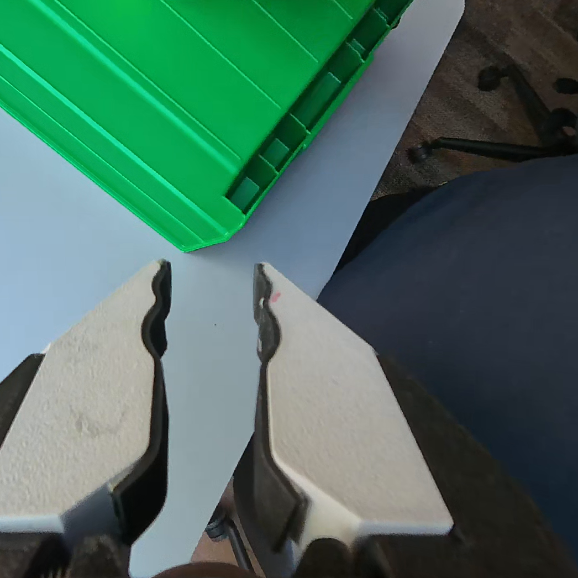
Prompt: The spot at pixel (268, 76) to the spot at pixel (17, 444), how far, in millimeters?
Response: Approximately 203 millimeters.

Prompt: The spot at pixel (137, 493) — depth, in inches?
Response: About 2.6 inches from the camera.

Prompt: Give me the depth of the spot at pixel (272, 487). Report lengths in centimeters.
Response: It's 7.1 centimeters away.

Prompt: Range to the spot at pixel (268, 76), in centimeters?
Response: Estimated at 22.1 centimeters.

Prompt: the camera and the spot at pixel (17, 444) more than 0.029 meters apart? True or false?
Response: True

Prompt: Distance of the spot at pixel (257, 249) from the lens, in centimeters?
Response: 31.6 centimeters or so.

